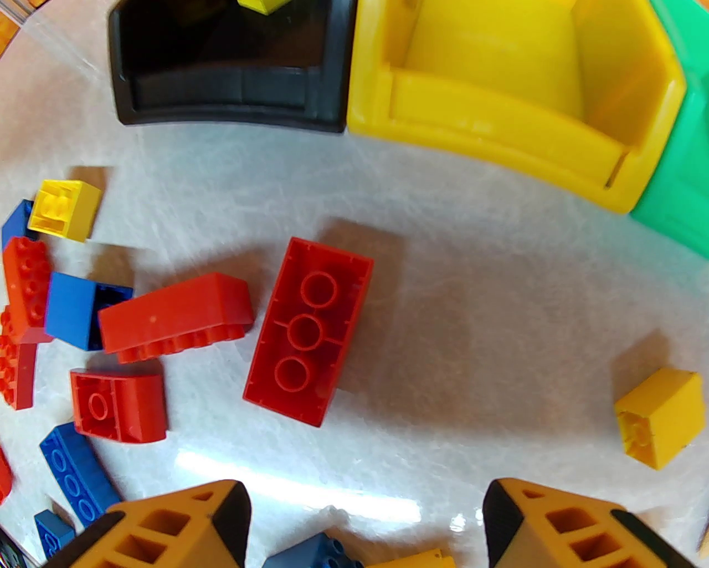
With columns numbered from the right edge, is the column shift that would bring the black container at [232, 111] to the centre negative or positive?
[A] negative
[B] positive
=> A
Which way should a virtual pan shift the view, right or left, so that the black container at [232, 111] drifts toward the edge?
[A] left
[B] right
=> B
